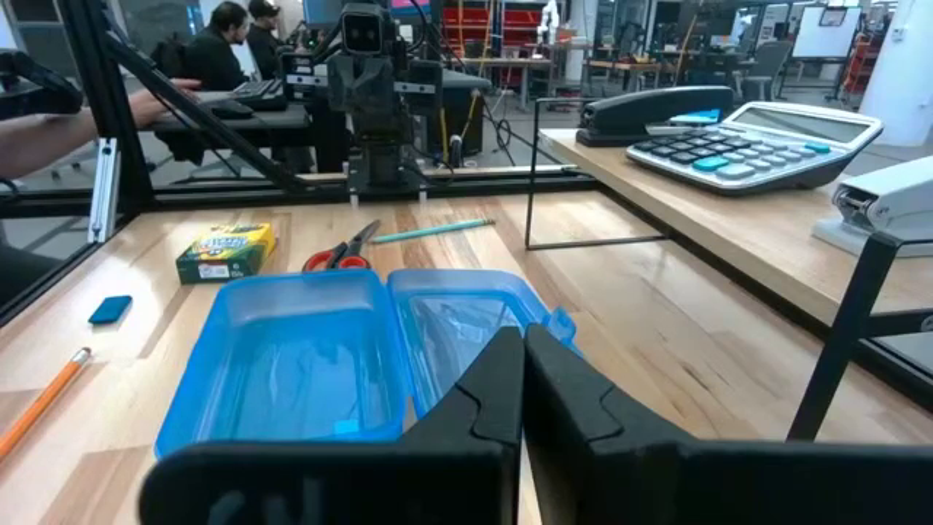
Query: Is the gripper currently to the right of the orange pencil, so that it must move left? (Y/N)
Result: Y
Query: how far do the fingers have to go forward to get to the orange pencil
Measure in millimeters.
Result: 157
